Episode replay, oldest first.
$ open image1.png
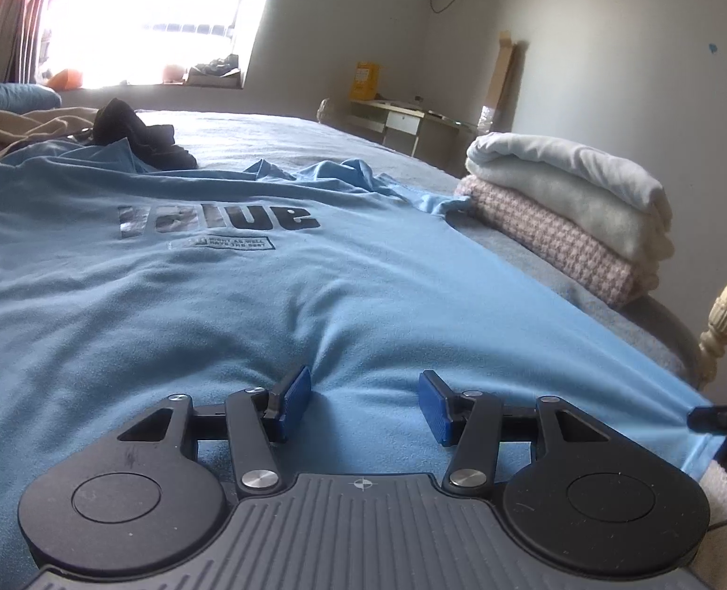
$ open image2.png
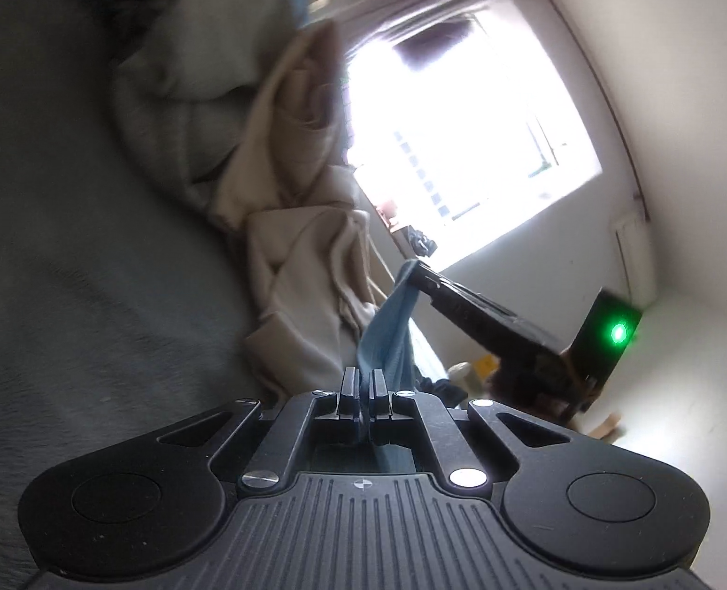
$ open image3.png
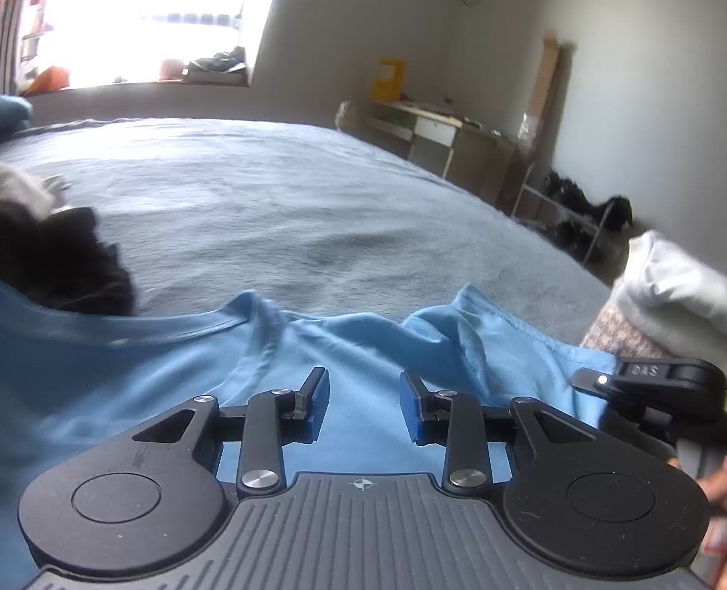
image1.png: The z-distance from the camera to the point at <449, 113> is 1.966 m.
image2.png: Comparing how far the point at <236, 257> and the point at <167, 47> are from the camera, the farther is the point at <236, 257>.
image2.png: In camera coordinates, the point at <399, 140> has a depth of 2.533 m.
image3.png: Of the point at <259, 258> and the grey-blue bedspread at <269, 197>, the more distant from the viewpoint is the grey-blue bedspread at <269, 197>.
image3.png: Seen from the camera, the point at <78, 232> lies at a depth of 0.205 m.
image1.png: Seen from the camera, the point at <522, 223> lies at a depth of 0.409 m.
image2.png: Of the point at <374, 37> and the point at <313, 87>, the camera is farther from the point at <374, 37>.
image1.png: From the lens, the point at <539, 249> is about 0.393 m away.
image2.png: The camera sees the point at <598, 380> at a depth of 0.169 m.
